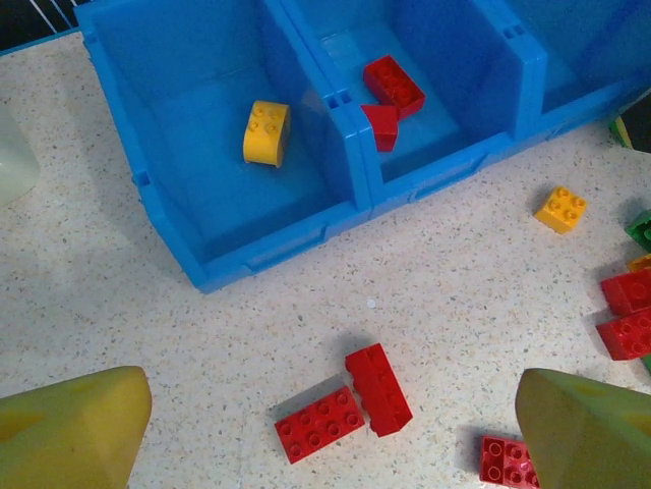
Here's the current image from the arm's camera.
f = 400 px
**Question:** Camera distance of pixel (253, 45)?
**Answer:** 406 mm, roughly.

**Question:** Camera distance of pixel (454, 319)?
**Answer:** Somewhere near 346 mm.

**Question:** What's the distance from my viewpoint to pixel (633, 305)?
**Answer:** It's about 329 mm away.

